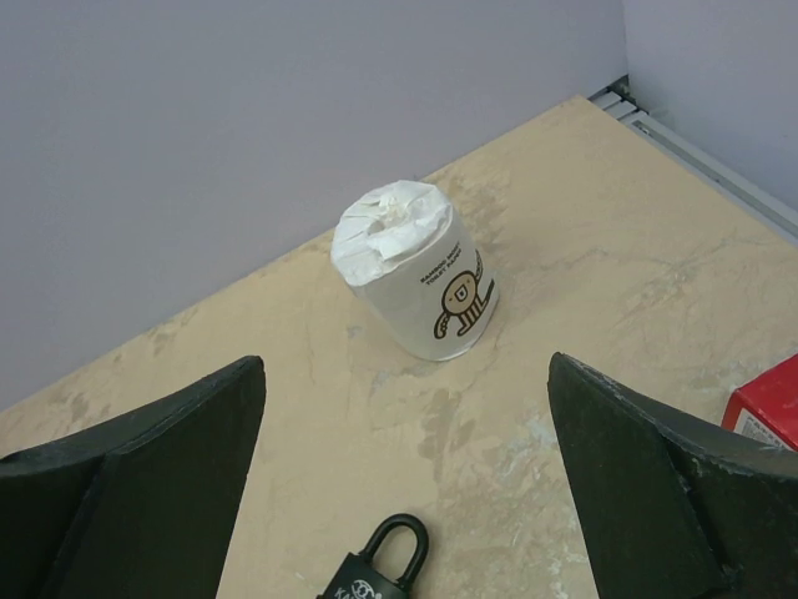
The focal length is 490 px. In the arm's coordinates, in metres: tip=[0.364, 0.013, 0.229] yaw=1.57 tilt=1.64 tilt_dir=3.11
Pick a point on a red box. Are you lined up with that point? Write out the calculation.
Red box: pixel (763, 408)
Spot straight below the gripper: (561, 564)
Gap right in the picture ≈ 0.126 m
Gap up in the picture ≈ 0.047 m
Picture right, in the arm's axes = (cos(yaw), sin(yaw)) = (cos(1.57), sin(1.57)) = (0.001, 1.000)
Picture up, in the arm's axes = (-sin(yaw), cos(yaw)) = (-1.000, 0.001)
Move = gap right * picture right + gap up * picture up = 0.126 * (0.001, 1.000) + 0.047 * (-1.000, 0.001) = (-0.047, 0.126) m
Target = tip + move = (0.364, 0.013) + (-0.047, 0.126) = (0.317, 0.139) m
Distance to move = sqrt((-0.047)^2 + 0.126^2) = 0.134 m
Lined up (within 0.02 m)? 0.134 >= 0.02, so no
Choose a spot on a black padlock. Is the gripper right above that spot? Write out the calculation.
Black padlock: pixel (355, 580)
Spot straight below the gripper: (561, 564)
Gap right in the picture ≈ -0.122 m
Gap up in the picture ≈ -0.003 m
Picture right, in the arm's axes = (cos(yaw), sin(yaw)) = (cos(1.57), sin(1.57)) = (0.001, 1.000)
Picture up, in the arm's axes = (-sin(yaw), cos(yaw)) = (-1.000, 0.001)
Move = gap right * picture right + gap up * picture up = -0.122 * (0.001, 1.000) + (-0.003) * (-1.000, 0.001) = (0.003, -0.122) m
Target = tip + move = (0.364, 0.013) + (0.003, -0.122) = (0.367, -0.109) m
Distance to move = sqrt(0.003^2 + (-0.122)^2) = 0.122 m
Lined up (within 0.02 m)? 0.122 >= 0.02, so no
